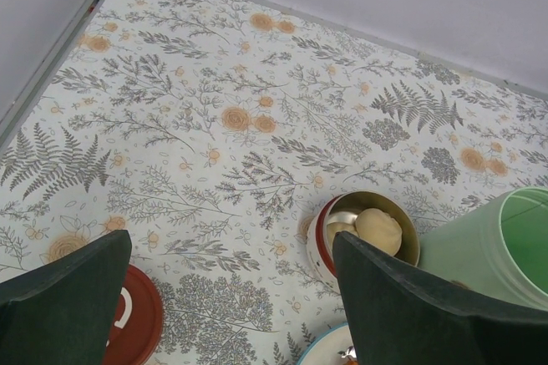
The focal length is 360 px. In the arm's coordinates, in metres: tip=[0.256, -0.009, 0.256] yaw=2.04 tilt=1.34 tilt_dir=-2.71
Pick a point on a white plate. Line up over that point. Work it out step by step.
White plate: pixel (320, 362)
Where the gripper would land: (197, 316)
Offset right in the picture ~ 0.125 m
Offset up in the picture ~ -0.044 m
Picture right, in the arm's axes = (cos(yaw), sin(yaw)) = (cos(2.04), sin(2.04)) = (-0.452, 0.892)
Picture up, in the arm's axes = (-sin(yaw), cos(yaw)) = (-0.892, -0.452)
Move = offset right * picture right + offset up * picture up = 0.125 * (-0.452, 0.892) + (-0.044) * (-0.892, -0.452) = (-0.017, 0.131) m
Goal = tip + move = (0.256, -0.009) + (-0.017, 0.131) = (0.239, 0.122) m
Distance to move = sqrt((-0.017)**2 + 0.131**2) = 0.132 m
Lined up before the move (within 0.02 m)? 0.132 >= 0.02, so no
